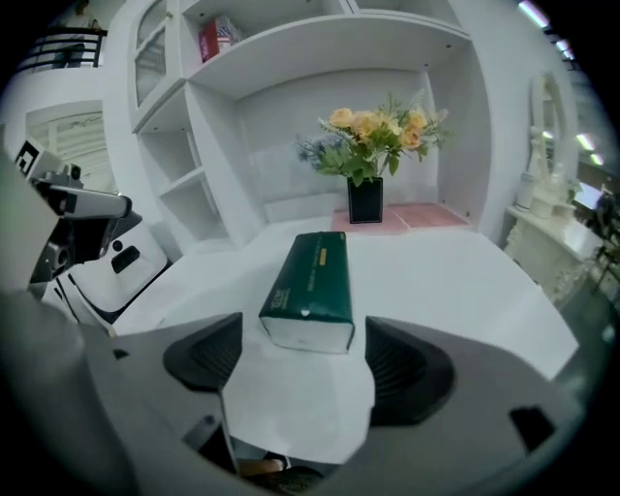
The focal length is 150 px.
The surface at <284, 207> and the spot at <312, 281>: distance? roughly 0.464 metres
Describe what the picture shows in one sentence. A gripper with two dark-padded jaws faces a white desk with shelves, where a dark green box lies in front of a bouquet in a black vase.
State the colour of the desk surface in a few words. White
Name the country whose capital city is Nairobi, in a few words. Kenya
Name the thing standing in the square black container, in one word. Flowers
